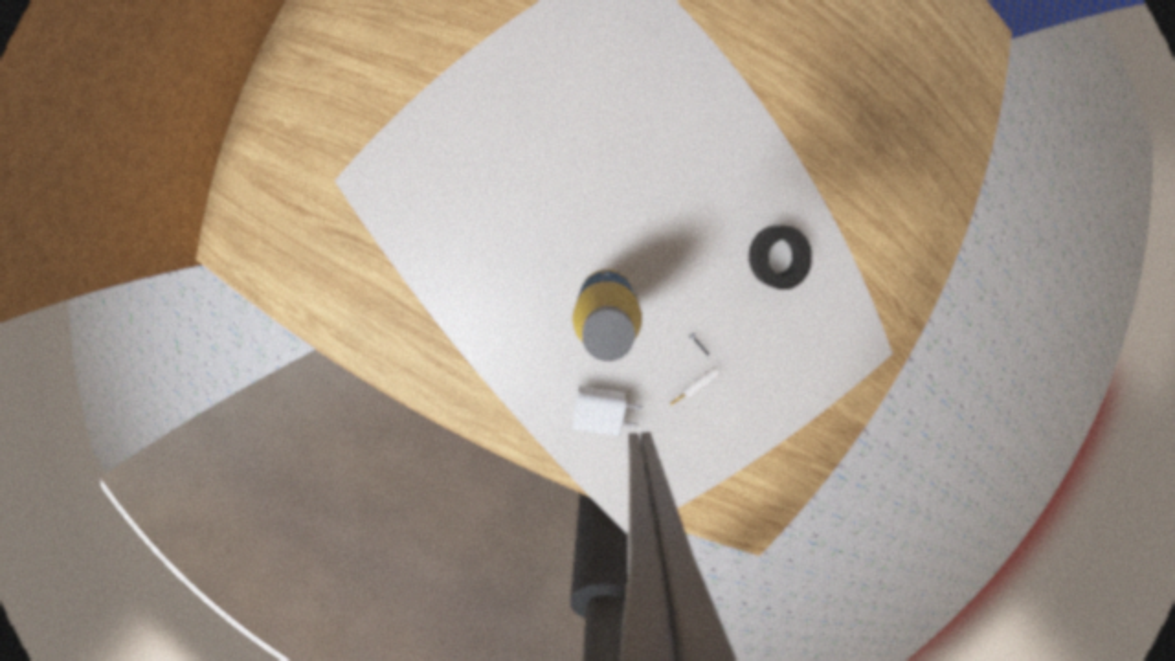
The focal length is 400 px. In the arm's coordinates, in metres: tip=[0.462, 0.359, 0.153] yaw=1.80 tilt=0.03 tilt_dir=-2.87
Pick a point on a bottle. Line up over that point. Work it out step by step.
Bottle: at (606, 324)
Where the gripper would land: (623, 343)
Gap right in the picture: about -0.010 m
Gap up in the picture: about 0.011 m
Picture right, in the arm's axes = (cos(yaw), sin(yaw)) = (cos(1.80), sin(1.80)) = (-0.227, 0.974)
Picture up, in the arm's axes = (-sin(yaw), cos(yaw)) = (-0.974, -0.227)
Move = gap right * picture right + gap up * picture up = -0.010 * (-0.227, 0.974) + 0.011 * (-0.974, -0.227) = (-0.008, -0.012) m
New position = tip + move = (0.462, 0.359) + (-0.008, -0.012) = (0.454, 0.347) m
Distance to move = sqrt((-0.008)^2 + (-0.012)^2) = 0.014 m
Lined up already (within 0.02 m)? 0.014 < 0.02, so yes
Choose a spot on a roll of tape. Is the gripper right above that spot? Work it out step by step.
Roll of tape: at (797, 257)
Where the gripper would land: (623, 343)
Gap right in the picture: about 0.166 m
Gap up in the picture: about 0.038 m
Picture right, in the arm's axes = (cos(yaw), sin(yaw)) = (cos(1.80), sin(1.80)) = (-0.227, 0.974)
Picture up, in the arm's axes = (-sin(yaw), cos(yaw)) = (-0.974, -0.227)
Move = gap right * picture right + gap up * picture up = 0.166 * (-0.227, 0.974) + 0.038 * (-0.974, -0.227) = (-0.075, 0.153) m
New position = tip + move = (0.462, 0.359) + (-0.075, 0.153) = (0.387, 0.512) m
Distance to move = sqrt((-0.075)^2 + 0.153^2) = 0.170 m
Lined up (within 0.02 m)? 0.170 >= 0.02, so no
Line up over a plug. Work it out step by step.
Plug: at (601, 410)
Where the gripper would land: (623, 343)
Gap right in the picture: about -0.015 m
Gap up in the picture: about -0.095 m
Picture right, in the arm's axes = (cos(yaw), sin(yaw)) = (cos(1.80), sin(1.80)) = (-0.227, 0.974)
Picture up, in the arm's axes = (-sin(yaw), cos(yaw)) = (-0.974, -0.227)
Move = gap right * picture right + gap up * picture up = -0.015 * (-0.227, 0.974) + (-0.095) * (-0.974, -0.227) = (0.096, 0.007) m
New position = tip + move = (0.462, 0.359) + (0.096, 0.007) = (0.558, 0.366) m
Distance to move = sqrt(0.096^2 + 0.007^2) = 0.096 m
Lined up already (within 0.02 m)? 0.096 >= 0.02, so no
